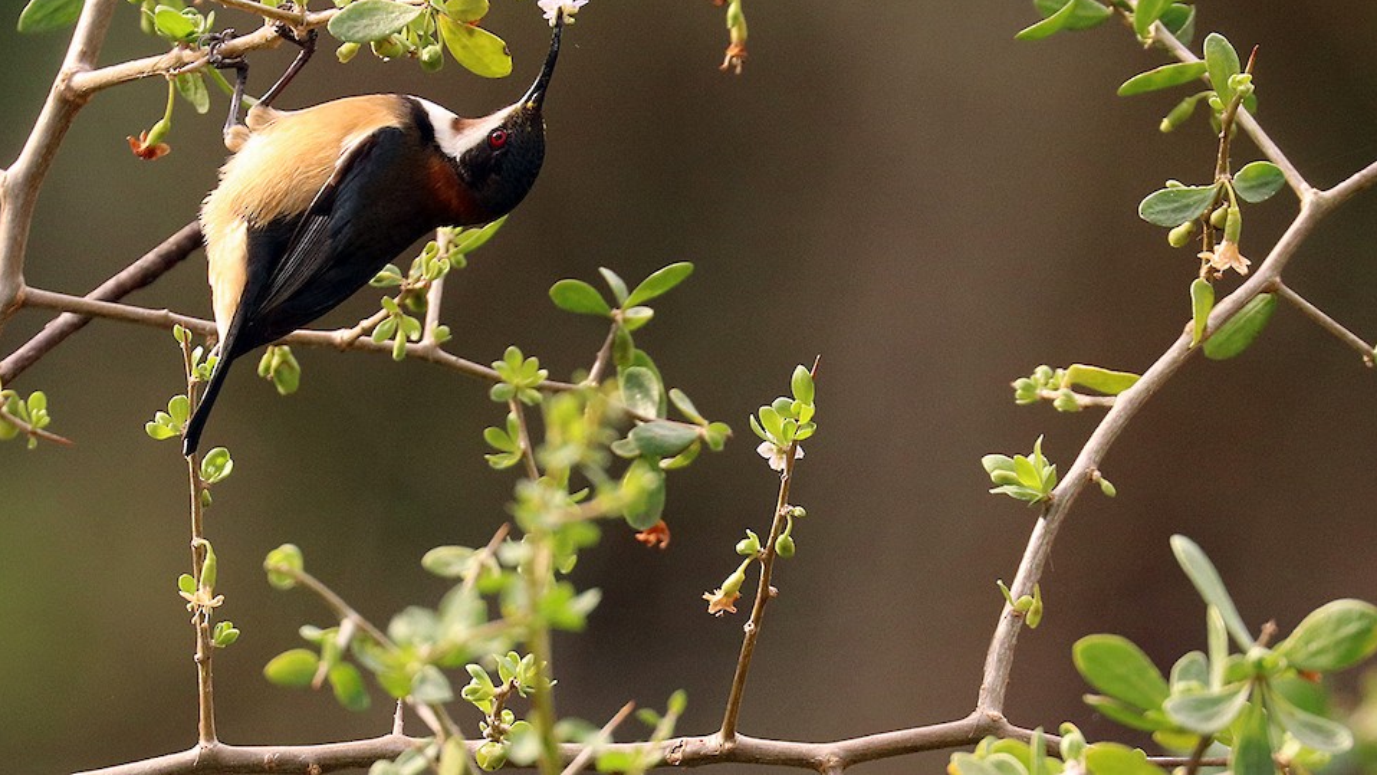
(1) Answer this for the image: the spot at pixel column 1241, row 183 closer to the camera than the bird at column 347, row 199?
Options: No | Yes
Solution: Yes
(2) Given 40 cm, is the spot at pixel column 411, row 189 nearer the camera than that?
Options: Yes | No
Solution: No
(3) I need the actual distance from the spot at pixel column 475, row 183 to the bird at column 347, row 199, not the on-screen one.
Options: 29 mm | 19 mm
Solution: 29 mm
